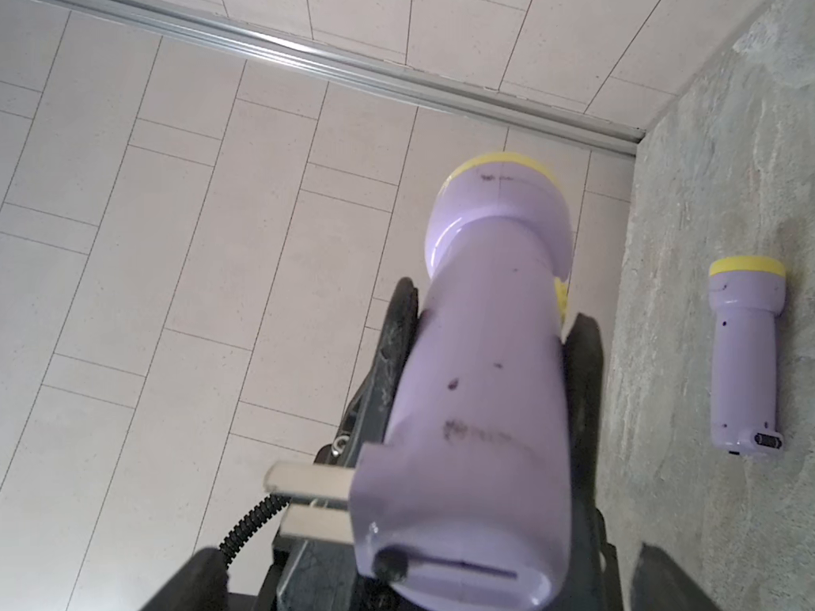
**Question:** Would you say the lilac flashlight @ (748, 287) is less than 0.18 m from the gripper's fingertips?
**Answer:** No.

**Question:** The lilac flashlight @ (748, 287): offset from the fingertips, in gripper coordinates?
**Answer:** 0.220 m to the right; 0.086 m down; 0.256 m forward.

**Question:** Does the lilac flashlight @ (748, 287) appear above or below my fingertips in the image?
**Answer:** Above.

